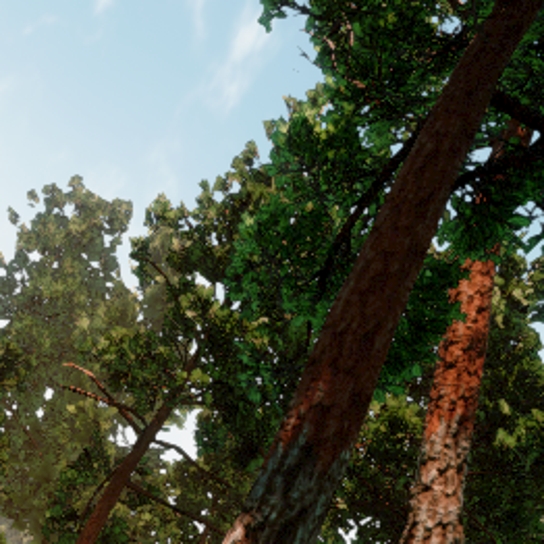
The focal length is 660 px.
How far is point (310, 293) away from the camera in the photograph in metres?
7.25

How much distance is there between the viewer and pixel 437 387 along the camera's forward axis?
43.4 ft

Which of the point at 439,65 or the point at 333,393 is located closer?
the point at 333,393

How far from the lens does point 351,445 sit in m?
4.09

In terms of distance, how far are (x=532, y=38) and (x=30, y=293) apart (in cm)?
5328

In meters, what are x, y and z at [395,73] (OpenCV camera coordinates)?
(1.36, -2.34, 8.85)

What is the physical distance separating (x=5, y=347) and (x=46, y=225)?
32.1 metres

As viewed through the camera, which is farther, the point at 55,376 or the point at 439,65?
the point at 55,376

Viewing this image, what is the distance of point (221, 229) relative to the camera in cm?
3089

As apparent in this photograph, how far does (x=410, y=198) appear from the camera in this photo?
5509 mm

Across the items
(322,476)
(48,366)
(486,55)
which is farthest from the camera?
(48,366)

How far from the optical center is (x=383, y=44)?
9.37 metres

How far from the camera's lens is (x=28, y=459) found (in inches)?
2143

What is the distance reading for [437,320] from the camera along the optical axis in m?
7.61

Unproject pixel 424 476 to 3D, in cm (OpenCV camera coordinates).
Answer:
(250, 357, 1194)

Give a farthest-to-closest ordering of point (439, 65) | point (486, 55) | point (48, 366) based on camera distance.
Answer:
point (48, 366) > point (439, 65) > point (486, 55)

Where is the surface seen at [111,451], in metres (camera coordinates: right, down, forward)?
(-14.20, 15.91, 55.70)

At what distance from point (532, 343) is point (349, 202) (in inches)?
1048

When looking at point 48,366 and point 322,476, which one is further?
point 48,366

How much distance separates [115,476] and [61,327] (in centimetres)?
4002

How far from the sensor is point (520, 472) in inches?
1247

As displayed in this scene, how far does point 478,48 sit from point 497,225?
2.29 metres

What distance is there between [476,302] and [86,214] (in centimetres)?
5746
